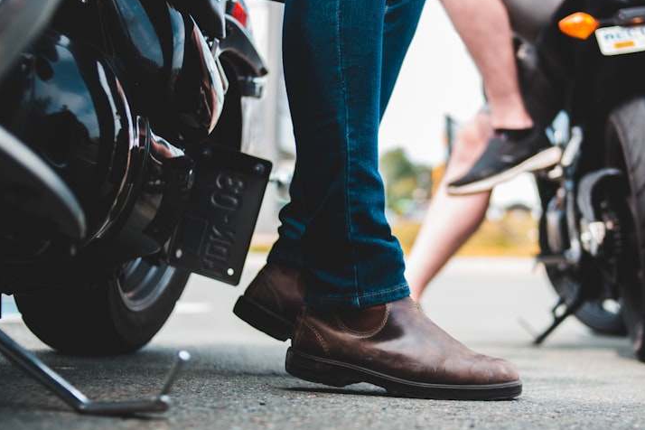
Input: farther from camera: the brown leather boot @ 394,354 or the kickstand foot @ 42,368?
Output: The brown leather boot.
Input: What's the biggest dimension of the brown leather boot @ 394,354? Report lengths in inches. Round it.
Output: 13 in.
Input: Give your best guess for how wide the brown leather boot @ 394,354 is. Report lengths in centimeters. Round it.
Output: 13 cm.
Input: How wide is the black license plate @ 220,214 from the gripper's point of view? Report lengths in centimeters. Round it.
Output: 11 cm.
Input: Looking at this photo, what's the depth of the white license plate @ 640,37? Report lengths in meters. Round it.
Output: 2.33 m.
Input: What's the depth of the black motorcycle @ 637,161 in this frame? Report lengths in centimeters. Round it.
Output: 225 cm.
